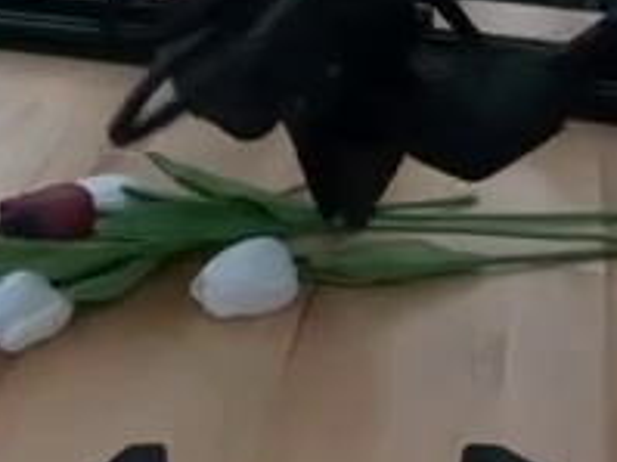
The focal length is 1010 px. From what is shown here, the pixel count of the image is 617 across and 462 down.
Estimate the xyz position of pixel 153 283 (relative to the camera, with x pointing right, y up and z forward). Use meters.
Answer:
(-0.075, -0.026, 0.482)

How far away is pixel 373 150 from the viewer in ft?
1.41

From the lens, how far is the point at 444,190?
1.874 ft

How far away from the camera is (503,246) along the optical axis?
0.53 m

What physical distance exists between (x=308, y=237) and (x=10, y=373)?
0.16 metres

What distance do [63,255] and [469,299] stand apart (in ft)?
0.63

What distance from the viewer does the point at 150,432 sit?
0.40 m

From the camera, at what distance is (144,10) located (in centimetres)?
71.9

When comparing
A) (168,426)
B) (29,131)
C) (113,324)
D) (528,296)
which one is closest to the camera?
(168,426)

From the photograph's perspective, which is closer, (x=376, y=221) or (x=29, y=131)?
(x=376, y=221)

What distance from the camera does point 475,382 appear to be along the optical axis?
17.26 inches

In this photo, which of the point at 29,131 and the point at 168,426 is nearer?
the point at 168,426

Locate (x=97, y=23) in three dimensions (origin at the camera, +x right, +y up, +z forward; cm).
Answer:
(-14.8, 14.3, 70.4)

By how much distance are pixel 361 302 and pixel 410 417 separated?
0.08 metres

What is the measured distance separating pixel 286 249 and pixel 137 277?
0.07 m

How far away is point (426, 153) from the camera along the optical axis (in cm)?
38.9

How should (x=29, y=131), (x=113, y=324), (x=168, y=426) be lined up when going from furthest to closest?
(x=29, y=131) → (x=113, y=324) → (x=168, y=426)

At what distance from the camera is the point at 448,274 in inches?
19.84

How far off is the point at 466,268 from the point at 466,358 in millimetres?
65

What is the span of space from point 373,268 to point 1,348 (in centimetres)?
17.9

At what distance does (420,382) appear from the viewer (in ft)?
1.43

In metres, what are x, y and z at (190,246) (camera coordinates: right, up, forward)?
(-0.057, -0.008, 0.480)
